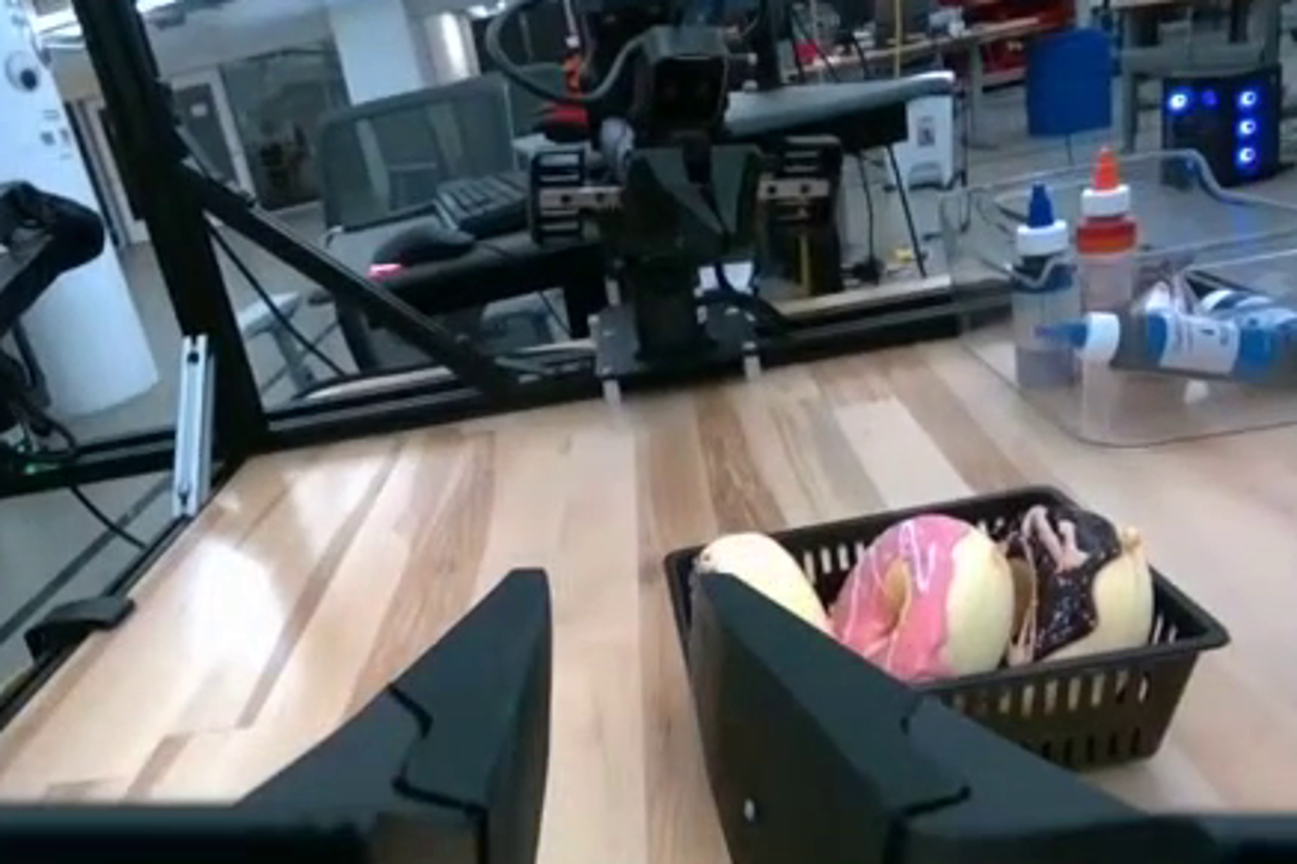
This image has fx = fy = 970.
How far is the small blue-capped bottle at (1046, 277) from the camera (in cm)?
56.9
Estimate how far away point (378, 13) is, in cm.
458.6
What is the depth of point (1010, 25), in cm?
529.7
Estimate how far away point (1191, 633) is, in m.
0.291
